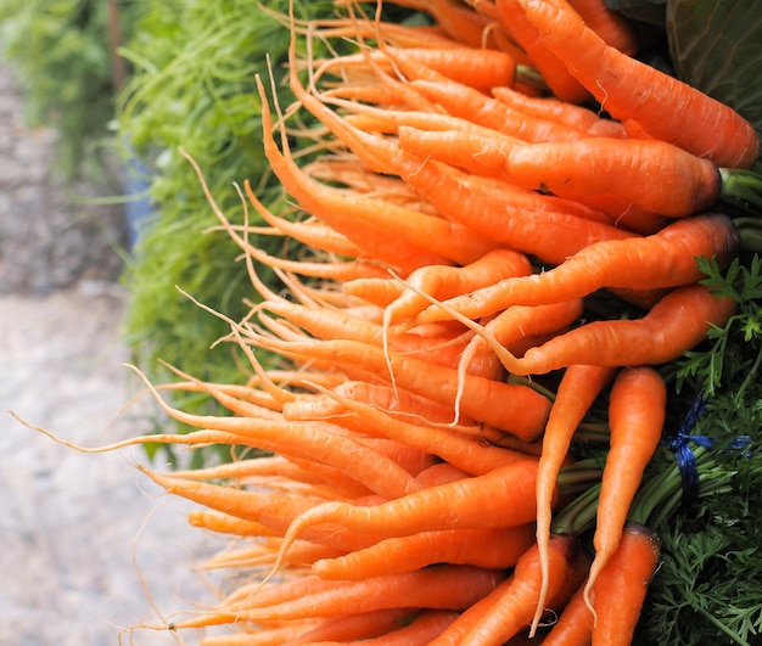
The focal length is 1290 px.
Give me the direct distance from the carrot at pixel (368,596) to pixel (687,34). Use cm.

About 31.3 cm.

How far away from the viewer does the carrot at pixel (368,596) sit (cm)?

The depth is 62.4 cm.

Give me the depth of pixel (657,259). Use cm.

Depth: 59.3 cm.

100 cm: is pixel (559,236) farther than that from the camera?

no

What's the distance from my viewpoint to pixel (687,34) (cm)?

The depth is 62.5 cm.

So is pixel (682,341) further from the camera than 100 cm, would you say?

no

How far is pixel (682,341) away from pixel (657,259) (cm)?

It comes to 4.1 cm.

